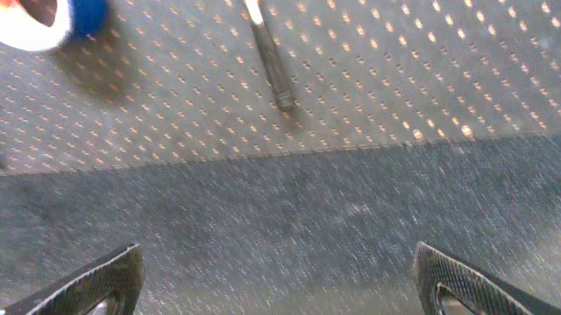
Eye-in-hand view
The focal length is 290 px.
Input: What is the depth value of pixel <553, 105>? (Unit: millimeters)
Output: 288 millimetres
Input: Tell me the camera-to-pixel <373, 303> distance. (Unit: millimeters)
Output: 203 millimetres
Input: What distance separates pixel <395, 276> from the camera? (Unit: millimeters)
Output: 215 millimetres
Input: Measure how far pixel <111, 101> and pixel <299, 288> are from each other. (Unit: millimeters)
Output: 279 millimetres
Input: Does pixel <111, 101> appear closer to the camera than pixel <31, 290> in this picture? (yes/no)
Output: No
